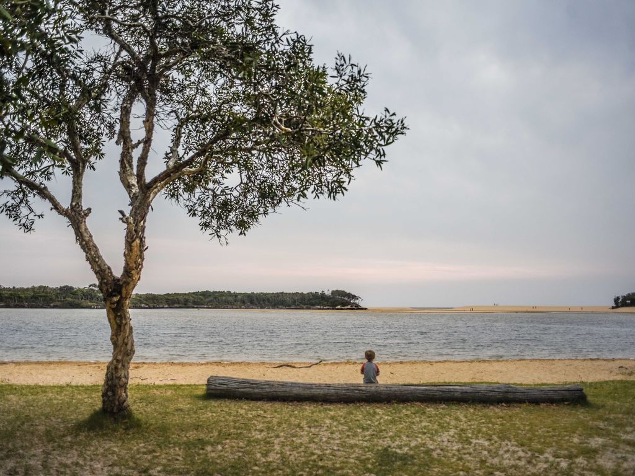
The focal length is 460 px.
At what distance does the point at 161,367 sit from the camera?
26.7 metres

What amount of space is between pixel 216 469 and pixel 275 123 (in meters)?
6.56

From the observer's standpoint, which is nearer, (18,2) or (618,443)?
(18,2)

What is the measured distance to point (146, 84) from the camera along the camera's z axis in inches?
453

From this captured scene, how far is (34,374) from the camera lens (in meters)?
22.3

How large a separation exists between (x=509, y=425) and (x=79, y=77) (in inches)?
539

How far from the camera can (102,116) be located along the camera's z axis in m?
13.3

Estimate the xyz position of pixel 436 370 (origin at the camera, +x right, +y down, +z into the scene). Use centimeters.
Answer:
(676, 750, 2611)

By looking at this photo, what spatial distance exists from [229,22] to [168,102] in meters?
3.57

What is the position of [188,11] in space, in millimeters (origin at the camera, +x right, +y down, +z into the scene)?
(-3024, -5326, 10828)

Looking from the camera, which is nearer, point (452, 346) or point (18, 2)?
point (18, 2)

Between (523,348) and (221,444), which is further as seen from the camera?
(523,348)

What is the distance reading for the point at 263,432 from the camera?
35.9 feet

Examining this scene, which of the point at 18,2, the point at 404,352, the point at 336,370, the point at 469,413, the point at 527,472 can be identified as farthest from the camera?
the point at 404,352

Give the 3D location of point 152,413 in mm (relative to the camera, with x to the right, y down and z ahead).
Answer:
(-4332, 4626, 12125)

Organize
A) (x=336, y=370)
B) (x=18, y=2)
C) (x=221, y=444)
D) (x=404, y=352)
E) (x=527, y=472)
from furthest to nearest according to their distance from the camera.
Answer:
(x=404, y=352) > (x=336, y=370) > (x=221, y=444) > (x=527, y=472) > (x=18, y=2)

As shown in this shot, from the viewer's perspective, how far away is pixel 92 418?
10.7 m

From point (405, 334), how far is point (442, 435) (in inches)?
2240

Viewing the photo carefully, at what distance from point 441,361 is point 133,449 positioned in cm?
2608

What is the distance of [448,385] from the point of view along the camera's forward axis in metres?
14.2

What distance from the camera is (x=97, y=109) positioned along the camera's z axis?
36.0ft

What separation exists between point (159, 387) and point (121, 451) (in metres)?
7.87

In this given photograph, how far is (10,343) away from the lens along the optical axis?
150 ft
